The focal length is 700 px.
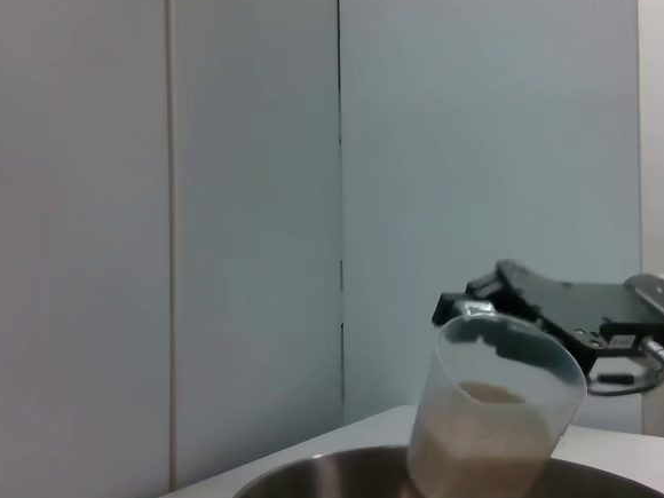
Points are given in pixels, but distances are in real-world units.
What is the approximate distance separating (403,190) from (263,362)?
12.12 inches

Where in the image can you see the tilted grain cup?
(493, 424)

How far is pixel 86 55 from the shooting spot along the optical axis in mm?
546

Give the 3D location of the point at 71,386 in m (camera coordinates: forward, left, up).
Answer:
(0.542, 0.200, -0.106)

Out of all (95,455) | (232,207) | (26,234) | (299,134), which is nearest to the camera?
(26,234)

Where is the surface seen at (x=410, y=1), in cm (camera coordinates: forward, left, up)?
(92.3, -10.3, 32.7)

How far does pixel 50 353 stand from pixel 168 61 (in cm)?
27.6

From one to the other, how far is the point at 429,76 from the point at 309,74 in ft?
0.521

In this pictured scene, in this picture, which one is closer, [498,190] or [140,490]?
[140,490]

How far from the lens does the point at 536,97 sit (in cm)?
84.9

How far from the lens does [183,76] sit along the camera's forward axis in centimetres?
65.2

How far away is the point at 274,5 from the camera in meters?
0.803

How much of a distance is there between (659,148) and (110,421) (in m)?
2.154

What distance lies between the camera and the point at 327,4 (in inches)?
36.79

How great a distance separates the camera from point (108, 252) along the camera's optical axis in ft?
1.870

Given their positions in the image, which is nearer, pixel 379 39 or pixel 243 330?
pixel 243 330

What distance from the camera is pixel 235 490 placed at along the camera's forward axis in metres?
0.619

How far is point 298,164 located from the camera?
85.9 centimetres
